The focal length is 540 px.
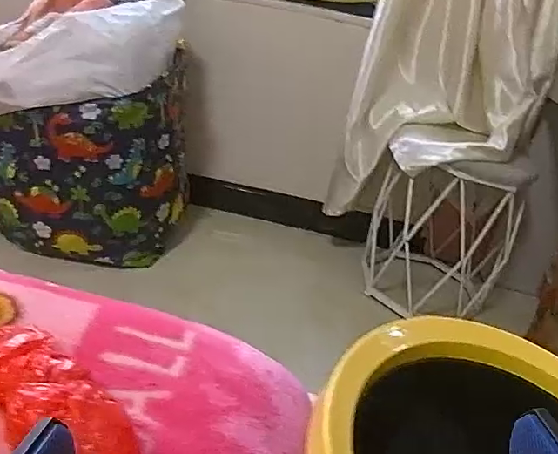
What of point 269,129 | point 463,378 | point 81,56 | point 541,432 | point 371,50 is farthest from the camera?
point 269,129

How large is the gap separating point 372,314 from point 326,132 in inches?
19.83

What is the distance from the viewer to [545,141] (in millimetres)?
1285

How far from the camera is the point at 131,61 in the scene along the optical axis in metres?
1.03

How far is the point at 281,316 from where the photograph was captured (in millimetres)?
1227

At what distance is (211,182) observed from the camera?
1563mm

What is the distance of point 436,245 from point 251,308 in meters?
0.59

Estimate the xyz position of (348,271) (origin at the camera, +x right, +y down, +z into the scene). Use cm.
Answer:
(18.8, 11.8, 143.8)

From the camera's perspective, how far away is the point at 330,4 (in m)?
1.31

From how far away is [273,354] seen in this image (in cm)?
111.4

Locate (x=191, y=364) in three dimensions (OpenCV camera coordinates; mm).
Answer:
(-57, 88, 335)

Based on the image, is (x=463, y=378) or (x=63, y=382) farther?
(x=463, y=378)

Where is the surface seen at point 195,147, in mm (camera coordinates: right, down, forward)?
(-240, -230, 1528)

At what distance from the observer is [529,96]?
1.07 metres

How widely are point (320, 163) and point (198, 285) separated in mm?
490

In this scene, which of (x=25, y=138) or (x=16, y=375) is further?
(x=25, y=138)

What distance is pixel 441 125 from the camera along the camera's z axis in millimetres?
1241

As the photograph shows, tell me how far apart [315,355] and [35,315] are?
858 millimetres

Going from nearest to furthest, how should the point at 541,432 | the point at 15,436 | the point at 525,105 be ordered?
the point at 541,432, the point at 15,436, the point at 525,105

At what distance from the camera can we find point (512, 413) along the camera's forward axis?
0.35 metres

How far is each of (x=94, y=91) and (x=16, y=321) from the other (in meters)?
0.78

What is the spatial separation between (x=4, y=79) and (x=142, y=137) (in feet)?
1.06

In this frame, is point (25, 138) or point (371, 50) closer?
point (25, 138)
